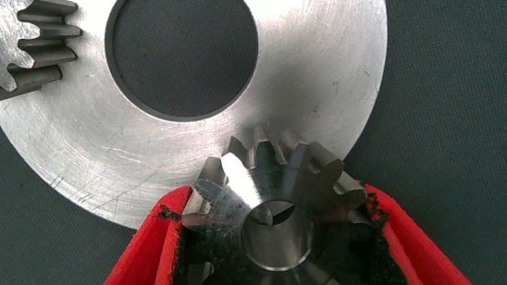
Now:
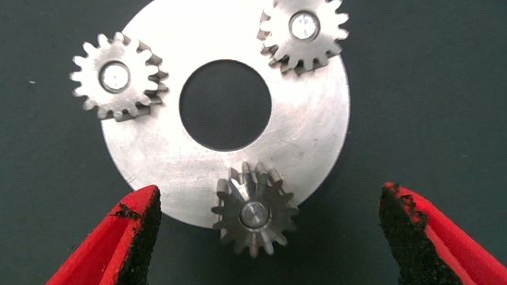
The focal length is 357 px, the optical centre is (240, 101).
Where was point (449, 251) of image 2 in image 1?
on the gripper
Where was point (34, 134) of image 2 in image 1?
out of view
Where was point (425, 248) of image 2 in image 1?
on the gripper
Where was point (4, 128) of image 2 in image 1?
out of view
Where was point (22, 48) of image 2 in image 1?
out of view
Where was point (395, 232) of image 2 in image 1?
on the gripper
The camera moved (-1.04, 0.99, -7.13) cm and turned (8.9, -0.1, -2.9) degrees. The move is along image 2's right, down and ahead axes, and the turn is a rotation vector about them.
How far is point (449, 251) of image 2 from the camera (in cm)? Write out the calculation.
Match in image 1: it moves with the camera, so can't triangulate
Depth by eye ≈ 6.9 cm
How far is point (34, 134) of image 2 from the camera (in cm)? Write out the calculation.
Match in image 1: out of view, so can't triangulate
Depth by eye ≈ 18.0 cm
